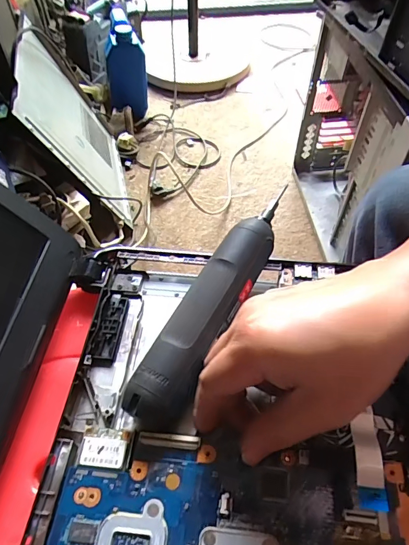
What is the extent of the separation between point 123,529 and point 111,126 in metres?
0.91

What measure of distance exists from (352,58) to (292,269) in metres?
0.44

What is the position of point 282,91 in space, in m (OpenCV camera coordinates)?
(0.204, -0.475, 1.041)

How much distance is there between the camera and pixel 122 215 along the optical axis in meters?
0.87

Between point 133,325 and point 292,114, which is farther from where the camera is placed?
point 292,114

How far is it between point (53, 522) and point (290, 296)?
179 millimetres

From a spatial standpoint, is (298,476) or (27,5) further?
(27,5)

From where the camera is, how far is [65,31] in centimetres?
85.9

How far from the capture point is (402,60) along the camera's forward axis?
1.638 ft

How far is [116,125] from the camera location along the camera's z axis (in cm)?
95.5

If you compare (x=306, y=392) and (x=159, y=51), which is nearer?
(x=306, y=392)

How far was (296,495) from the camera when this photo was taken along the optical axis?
0.23 metres

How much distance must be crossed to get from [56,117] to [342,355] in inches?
26.77

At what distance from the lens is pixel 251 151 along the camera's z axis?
1024mm

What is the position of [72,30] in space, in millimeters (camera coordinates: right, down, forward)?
(-283, -518, 850)

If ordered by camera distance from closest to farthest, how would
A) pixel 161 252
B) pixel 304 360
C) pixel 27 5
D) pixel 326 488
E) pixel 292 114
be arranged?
pixel 304 360
pixel 326 488
pixel 161 252
pixel 27 5
pixel 292 114

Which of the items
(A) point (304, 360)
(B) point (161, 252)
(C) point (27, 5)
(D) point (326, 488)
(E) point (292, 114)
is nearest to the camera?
(A) point (304, 360)

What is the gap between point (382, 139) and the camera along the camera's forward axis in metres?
0.60

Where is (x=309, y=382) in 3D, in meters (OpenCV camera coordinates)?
(0.051, 0.053, 0.192)

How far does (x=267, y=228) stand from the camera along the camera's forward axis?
0.30 metres

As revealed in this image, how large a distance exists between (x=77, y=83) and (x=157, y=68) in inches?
15.99

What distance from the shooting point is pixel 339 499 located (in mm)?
222

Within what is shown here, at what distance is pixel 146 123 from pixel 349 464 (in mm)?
963
